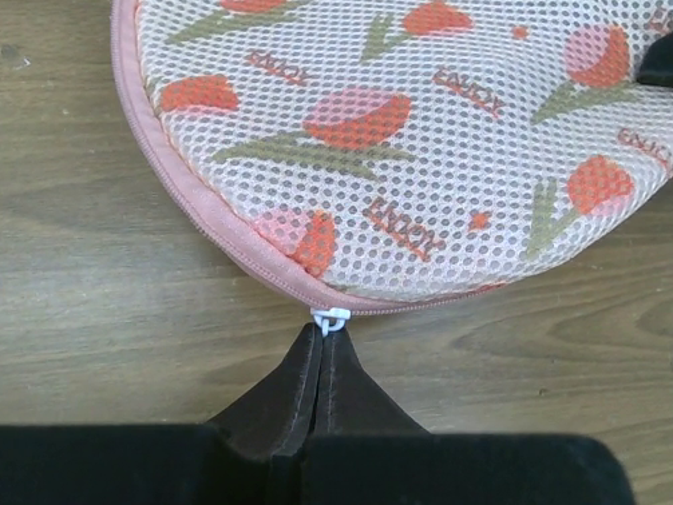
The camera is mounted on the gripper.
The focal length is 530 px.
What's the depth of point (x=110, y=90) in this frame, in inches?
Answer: 7.9 inches.
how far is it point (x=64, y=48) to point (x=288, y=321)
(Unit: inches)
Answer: 5.2 inches.
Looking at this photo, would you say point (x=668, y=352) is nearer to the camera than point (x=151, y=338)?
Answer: No.
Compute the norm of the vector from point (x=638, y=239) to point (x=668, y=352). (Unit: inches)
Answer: 2.1 inches.
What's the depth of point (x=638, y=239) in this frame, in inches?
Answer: 9.4 inches.
